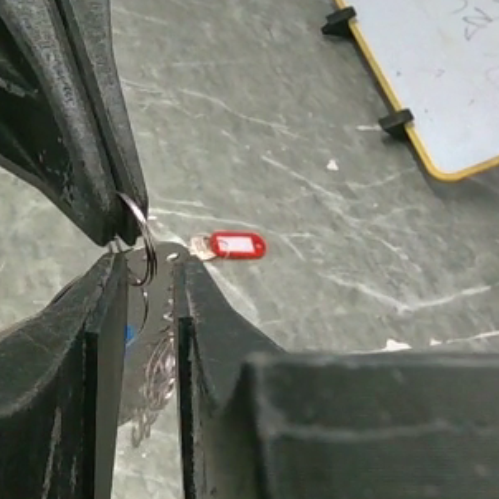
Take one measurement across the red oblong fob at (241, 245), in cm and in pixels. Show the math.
Actual size ≈ 4.6 cm
Edges: (210, 245), (265, 245)
Apparent size = 265 − 210 = 55 px
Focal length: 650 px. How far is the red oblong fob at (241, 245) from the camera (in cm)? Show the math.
Distance = focal length × actual size / apparent size = 650 × 4.6 / 55 = 54.4 cm
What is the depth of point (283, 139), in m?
0.61
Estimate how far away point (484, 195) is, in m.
0.63
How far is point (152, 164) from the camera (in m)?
0.56
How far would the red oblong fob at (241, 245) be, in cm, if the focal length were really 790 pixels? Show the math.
Distance = focal length × actual size / apparent size = 790 × 4.6 / 55 = 66.1 cm
